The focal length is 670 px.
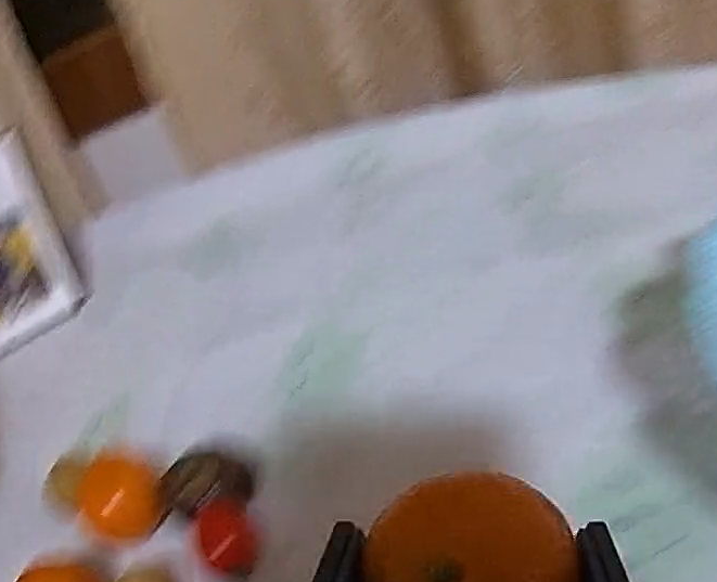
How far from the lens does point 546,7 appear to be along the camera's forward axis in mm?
693

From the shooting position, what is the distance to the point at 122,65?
0.77m

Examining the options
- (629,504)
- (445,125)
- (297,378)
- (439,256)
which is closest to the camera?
(629,504)

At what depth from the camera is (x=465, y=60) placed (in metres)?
0.68

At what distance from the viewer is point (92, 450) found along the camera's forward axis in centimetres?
32.1

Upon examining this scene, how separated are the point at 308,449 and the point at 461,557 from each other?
174 mm

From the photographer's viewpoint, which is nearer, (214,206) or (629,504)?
(629,504)

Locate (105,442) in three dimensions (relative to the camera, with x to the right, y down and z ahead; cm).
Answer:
(-13.2, 7.4, 32.2)

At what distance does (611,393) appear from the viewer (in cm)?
23.4

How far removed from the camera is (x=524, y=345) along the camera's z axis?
0.898 feet

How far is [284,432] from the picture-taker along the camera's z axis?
0.28 m

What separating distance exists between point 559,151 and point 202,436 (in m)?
0.28

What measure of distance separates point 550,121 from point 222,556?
1.227 feet

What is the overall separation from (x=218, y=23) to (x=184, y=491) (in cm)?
60.1

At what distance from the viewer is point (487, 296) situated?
0.31 m

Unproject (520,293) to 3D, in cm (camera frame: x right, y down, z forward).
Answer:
(7.5, 0.0, 30.6)

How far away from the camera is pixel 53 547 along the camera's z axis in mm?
269

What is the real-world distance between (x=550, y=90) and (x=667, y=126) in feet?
0.34

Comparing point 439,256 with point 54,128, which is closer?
point 439,256

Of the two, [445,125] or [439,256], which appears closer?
[439,256]

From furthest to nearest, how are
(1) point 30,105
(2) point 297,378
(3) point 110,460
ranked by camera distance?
(1) point 30,105, (2) point 297,378, (3) point 110,460

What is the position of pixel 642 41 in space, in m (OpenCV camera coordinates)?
(0.277, -0.263, 0.604)

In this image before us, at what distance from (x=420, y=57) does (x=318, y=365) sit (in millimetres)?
535
